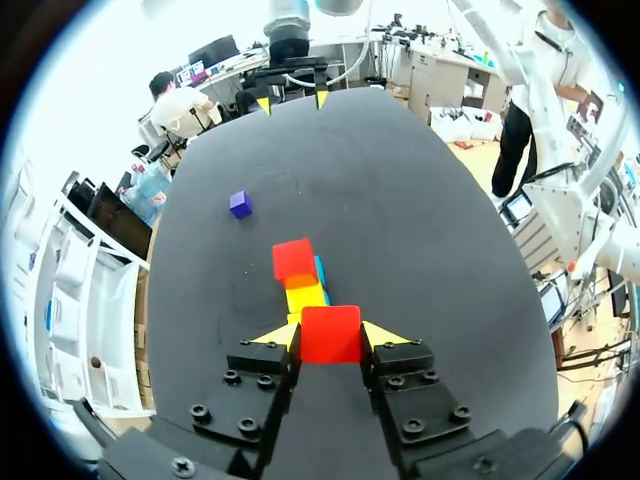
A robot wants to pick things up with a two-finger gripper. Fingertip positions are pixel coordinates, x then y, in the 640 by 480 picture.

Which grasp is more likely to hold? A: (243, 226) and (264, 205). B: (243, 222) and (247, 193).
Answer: B

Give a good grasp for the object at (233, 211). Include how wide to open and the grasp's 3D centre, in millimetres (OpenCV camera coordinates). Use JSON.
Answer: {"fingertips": [[230, 214], [250, 195]], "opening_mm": 50, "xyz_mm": [-159, -73, 350]}

